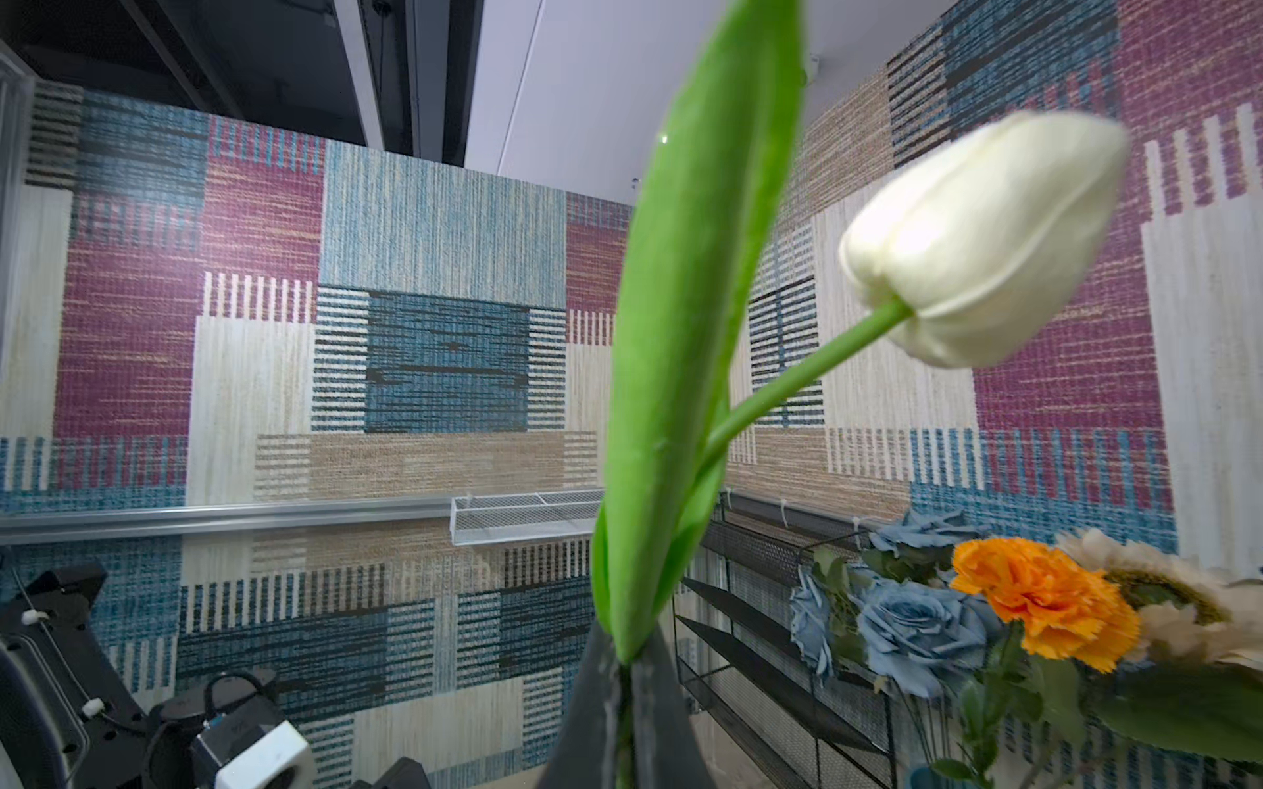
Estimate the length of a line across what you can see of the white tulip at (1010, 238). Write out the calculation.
Physical span ≈ 3.5 cm
Opposite edges: (929, 153), (1068, 299)
Apparent span = √((1068 − 929)² + (299 − 153)²) = 202 px
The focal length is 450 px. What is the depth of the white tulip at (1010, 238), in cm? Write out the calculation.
Distance = focal length × physical span ÷ apparent span = 450 × 3.5 ÷ 202 = 7.8 cm
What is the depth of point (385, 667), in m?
0.693
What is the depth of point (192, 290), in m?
0.620
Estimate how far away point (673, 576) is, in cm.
8.0
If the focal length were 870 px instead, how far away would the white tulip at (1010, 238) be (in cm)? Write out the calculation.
Distance = focal length × physical span ÷ apparent span = 870 × 3.5 ÷ 202 = 15.1 cm
